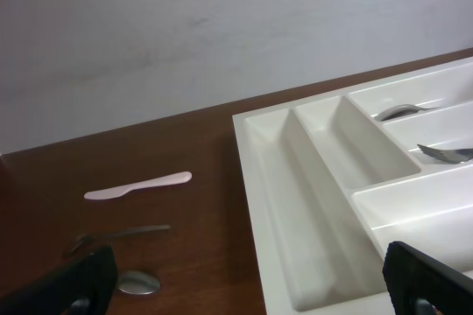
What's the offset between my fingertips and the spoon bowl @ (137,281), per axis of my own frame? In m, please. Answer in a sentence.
To land the fingertips on the spoon bowl, translate the gripper 0.113 m to the left, 0.162 m down and 0.128 m forward.
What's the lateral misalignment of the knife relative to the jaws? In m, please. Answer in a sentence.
The left/right displacement of the knife relative to the tool tip is 0.170 m to the left.
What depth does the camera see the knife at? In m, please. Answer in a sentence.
The depth of the knife is 0.423 m.
